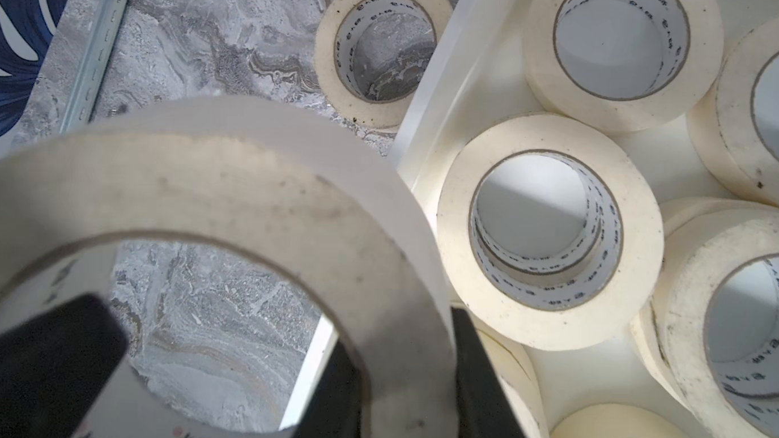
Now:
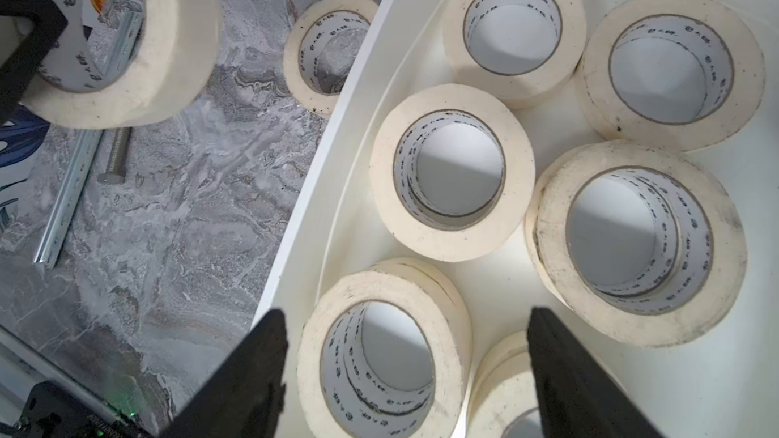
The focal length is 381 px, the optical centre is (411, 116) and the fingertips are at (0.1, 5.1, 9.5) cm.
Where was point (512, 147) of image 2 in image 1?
[632, 211]
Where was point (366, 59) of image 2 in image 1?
[439, 76]
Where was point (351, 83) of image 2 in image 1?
[419, 107]
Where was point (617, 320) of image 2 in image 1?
out of view
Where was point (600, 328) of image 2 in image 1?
out of view
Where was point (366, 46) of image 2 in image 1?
[440, 57]
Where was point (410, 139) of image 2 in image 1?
[486, 177]
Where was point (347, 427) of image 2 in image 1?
out of view
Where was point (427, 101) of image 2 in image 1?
[516, 136]
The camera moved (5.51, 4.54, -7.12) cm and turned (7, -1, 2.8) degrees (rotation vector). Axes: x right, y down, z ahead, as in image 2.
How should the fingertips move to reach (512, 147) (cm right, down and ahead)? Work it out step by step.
Same point in image 1: (632, 211)
Lens distortion: small
With the camera's turn undone = (632, 211) rotated by (-7, 1, -2.8) degrees = (655, 252)
Disparity in x = 655 - 512 = 143 px
Pixels from centre = 655 - 411 = 244 px
Depth = (focal length · move right - pixels from centre · move ahead) / disparity = (381 · 5.51 - 244 · (-7.12)) / 143 = (2099.31 - (-1737.28)) / 143 = 3836.59 / 143 = 26.8 cm
Right of the camera = (x - centre x) · depth / focal length = (512 - 411) · 26.8 / 381 = 7.1 cm
Down from the camera = (y - centre y) · depth / focal length = (147 - 116) · 26.8 / 381 = 2.2 cm
From the fingertips = (right, down, depth) - fingertips = (7.1, 2.2, 26.8) - (0.1, 5.1, 9.5) = (7.0, -2.9, 17.3) cm
Between the fingers? no
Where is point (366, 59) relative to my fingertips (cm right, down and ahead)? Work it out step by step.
Same point in image 1: (439, 76)
Lens distortion: small
With the camera's turn undone = (439, 76) rotated by (-7, 1, -2.8) degrees = (445, 121)
Disparity in x = 445 - 366 = 79 px
Pixels from centre = 445 - 411 = 34 px
Depth = (focal length · move right - pixels from centre · move ahead) / disparity = (381 · 5.51 - 34 · (-7.12)) / 79 = (2099.31 - (-242.08)) / 79 = 2341.39 / 79 = 29.6 cm
Right of the camera ≈ -3.5 cm
Down from the camera ≈ -4.1 cm
From the fingertips = (right, down, depth) - fingertips = (-3.5, -4.1, 29.6) - (0.1, 5.1, 9.5) = (-3.6, -9.2, 20.1) cm
Between the fingers? no
